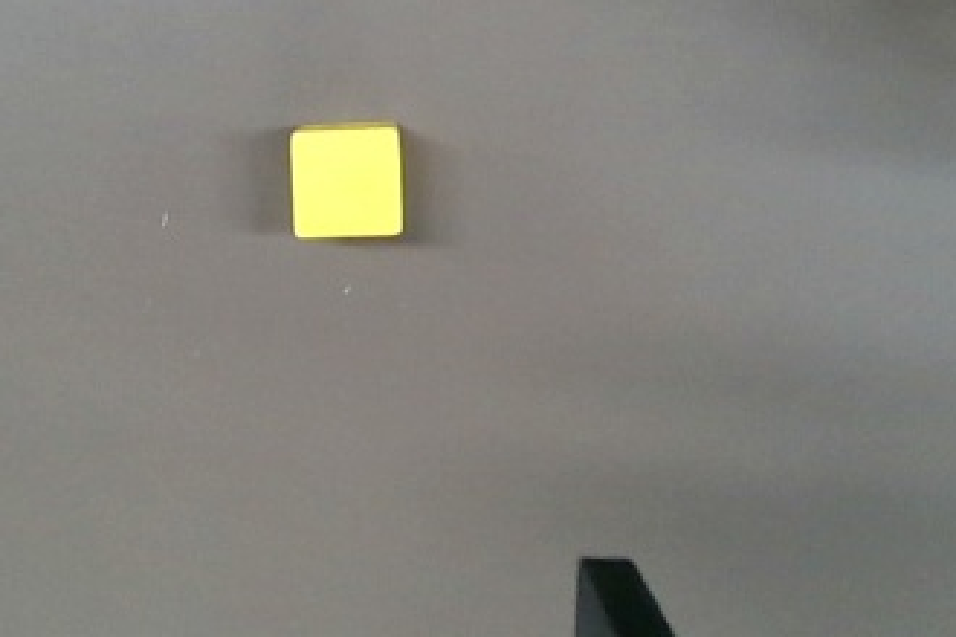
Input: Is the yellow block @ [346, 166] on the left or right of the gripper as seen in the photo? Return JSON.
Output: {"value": "right"}
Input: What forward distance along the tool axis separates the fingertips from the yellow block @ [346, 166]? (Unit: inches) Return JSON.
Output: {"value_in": 14.1}
